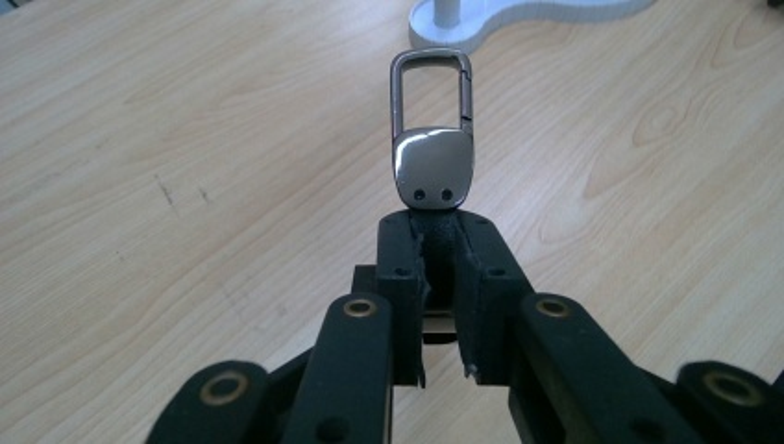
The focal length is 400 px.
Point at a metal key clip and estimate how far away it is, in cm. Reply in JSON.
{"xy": [431, 148], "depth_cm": 11.4}
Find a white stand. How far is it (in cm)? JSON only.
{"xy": [453, 23], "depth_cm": 30.0}
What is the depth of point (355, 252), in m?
0.24
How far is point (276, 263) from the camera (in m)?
0.24
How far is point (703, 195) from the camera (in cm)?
24.6
